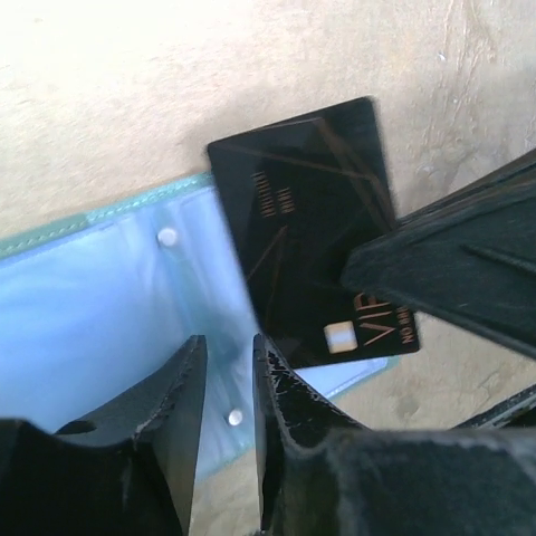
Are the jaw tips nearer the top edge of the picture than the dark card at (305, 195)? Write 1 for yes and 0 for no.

0.

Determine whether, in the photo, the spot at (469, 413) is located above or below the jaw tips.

Below.

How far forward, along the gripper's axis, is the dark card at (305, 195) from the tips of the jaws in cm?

3.3 centimeters.

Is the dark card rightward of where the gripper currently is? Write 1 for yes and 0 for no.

1

